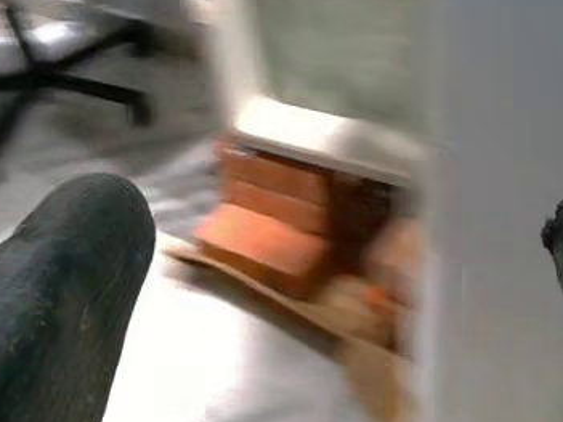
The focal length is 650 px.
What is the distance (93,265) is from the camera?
0.078 m

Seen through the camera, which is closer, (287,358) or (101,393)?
(101,393)

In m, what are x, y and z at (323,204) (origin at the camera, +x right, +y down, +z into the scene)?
(0.063, -0.010, 0.960)

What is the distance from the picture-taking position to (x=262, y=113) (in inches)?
37.52

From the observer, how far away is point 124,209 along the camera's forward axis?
0.304 ft

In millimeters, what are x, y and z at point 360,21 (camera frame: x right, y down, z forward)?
(103, -248, 822)

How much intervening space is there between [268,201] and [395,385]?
1.141 ft

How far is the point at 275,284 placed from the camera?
979 millimetres

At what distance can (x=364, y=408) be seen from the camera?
0.846 meters

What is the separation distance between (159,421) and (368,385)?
0.947 ft

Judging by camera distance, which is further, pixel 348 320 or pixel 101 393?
pixel 348 320

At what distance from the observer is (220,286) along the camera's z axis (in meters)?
1.031

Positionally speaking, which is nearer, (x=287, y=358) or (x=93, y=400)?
(x=93, y=400)

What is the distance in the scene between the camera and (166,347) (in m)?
0.967

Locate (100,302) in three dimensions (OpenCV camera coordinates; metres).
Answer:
(-0.022, 0.011, 0.081)

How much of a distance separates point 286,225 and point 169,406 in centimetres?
31.5

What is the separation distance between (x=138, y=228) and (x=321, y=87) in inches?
33.04

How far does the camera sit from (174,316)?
3.292 feet

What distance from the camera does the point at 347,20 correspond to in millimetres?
828

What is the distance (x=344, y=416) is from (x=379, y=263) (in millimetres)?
212

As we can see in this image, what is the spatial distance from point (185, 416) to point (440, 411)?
2.016ft
